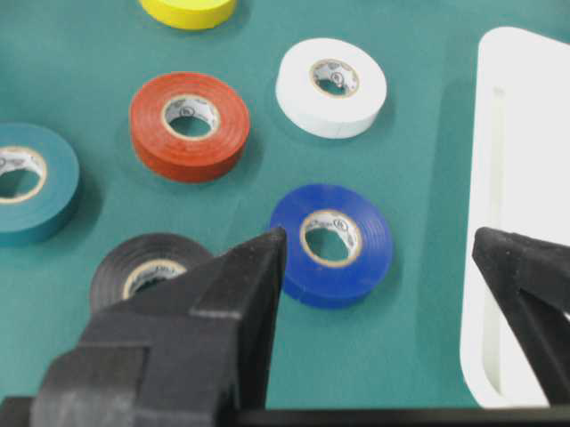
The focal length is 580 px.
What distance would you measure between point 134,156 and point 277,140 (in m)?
0.095

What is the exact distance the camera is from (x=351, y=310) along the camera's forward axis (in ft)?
1.111

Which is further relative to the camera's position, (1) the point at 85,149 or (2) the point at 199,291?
(1) the point at 85,149

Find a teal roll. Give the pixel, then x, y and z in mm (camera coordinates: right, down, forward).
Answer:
[27,182], at (-149, -23, 340)

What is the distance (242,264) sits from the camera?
0.397 ft

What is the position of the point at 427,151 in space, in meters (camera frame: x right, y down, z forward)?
(0.104, -0.050, 0.411)

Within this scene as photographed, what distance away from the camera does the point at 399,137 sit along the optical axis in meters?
0.413

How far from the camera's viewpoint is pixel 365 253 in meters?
0.338

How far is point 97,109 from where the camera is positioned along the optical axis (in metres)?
0.377

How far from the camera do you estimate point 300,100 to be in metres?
0.388

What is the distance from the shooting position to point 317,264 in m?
0.329

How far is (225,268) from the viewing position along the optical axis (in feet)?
0.385

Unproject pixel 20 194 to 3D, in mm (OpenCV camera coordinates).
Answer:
(-151, -16, 336)

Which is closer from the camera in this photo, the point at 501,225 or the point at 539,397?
the point at 539,397

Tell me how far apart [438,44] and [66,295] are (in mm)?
345

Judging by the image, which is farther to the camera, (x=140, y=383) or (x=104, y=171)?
(x=104, y=171)

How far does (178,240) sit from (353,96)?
0.163 meters

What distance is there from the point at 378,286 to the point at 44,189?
0.201 meters
